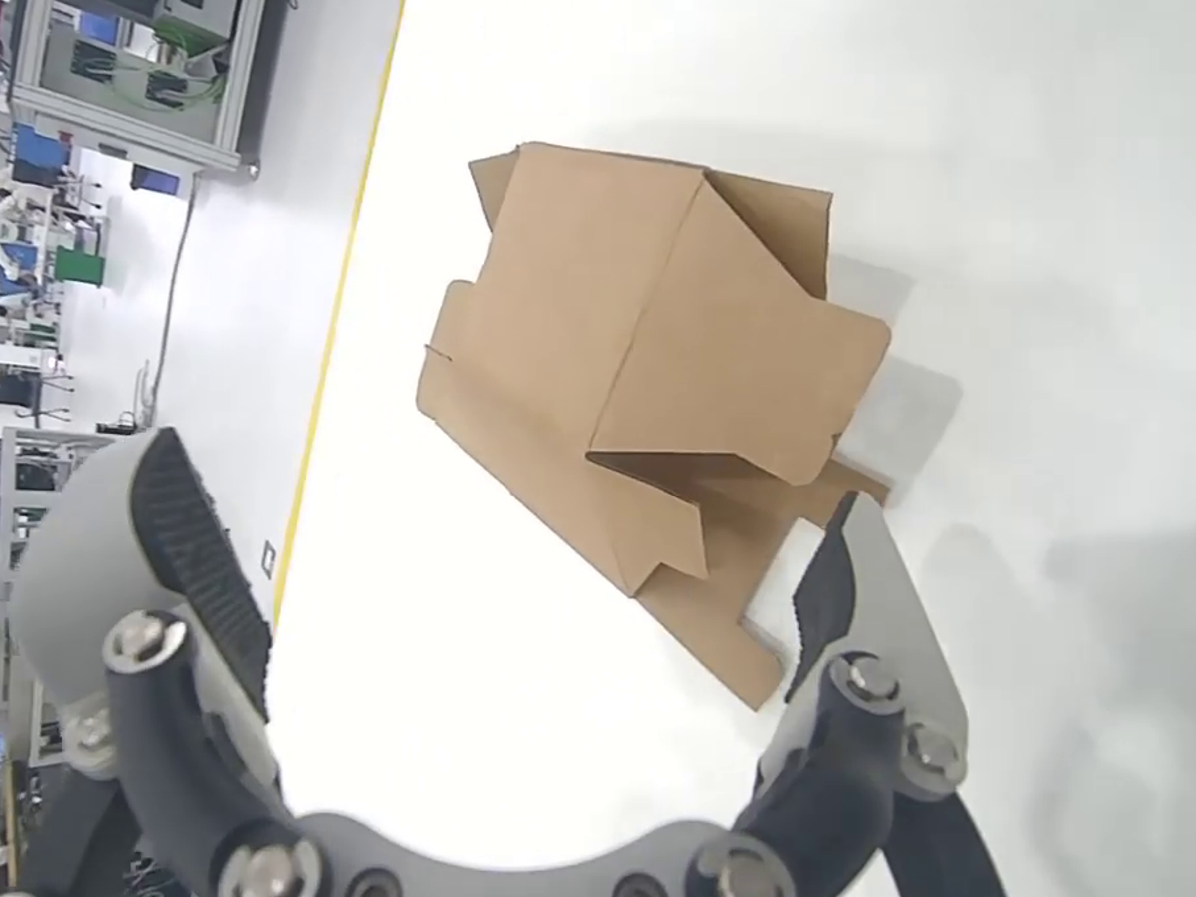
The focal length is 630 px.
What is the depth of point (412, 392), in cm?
37.6
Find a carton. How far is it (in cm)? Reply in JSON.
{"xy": [646, 359], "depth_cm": 16.8}
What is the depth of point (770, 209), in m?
0.147
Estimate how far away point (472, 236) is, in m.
0.341
